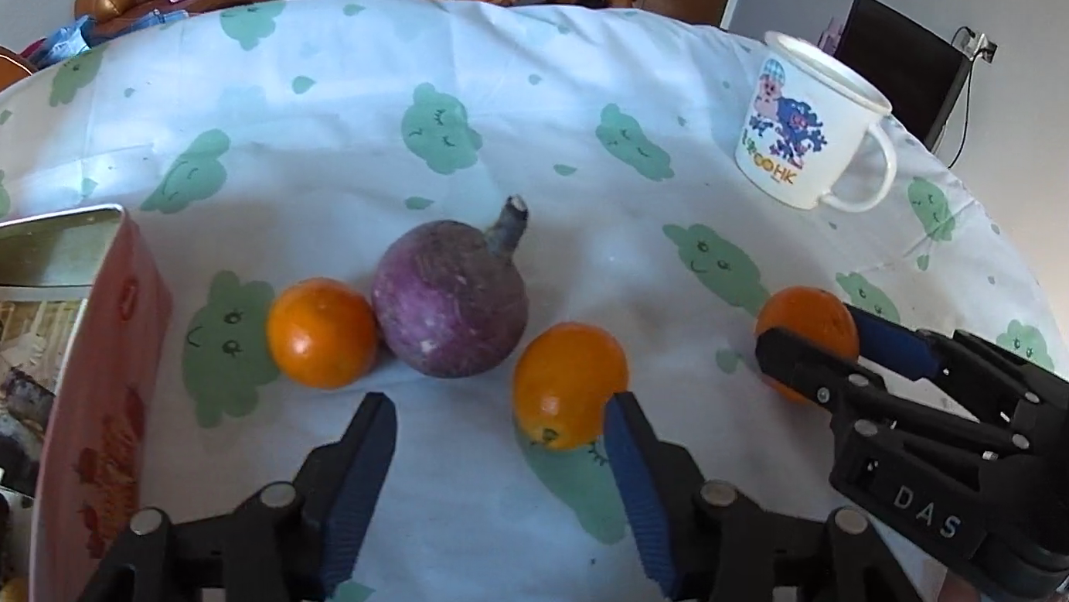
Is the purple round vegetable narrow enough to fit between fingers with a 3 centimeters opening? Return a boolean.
False

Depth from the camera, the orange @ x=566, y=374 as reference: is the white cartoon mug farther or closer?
Farther.

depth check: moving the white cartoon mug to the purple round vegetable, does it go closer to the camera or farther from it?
Closer.

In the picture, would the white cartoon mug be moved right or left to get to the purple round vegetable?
Left.

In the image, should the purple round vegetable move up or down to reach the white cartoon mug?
Up.

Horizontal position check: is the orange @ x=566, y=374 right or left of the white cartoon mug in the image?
Left.

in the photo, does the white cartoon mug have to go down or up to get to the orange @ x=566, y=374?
Down.

